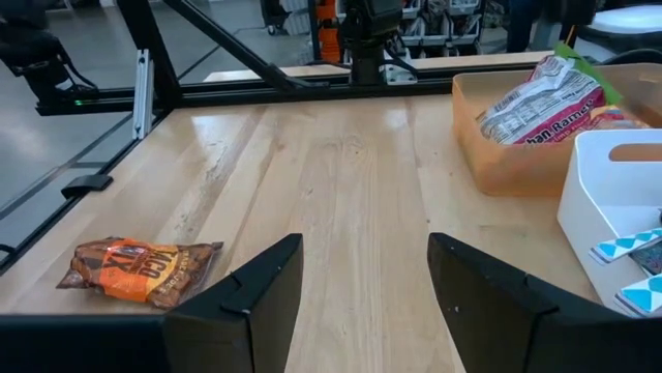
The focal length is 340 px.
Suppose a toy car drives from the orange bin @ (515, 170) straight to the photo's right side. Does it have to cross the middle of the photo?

no

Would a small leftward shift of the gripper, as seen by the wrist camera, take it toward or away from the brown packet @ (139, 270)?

toward

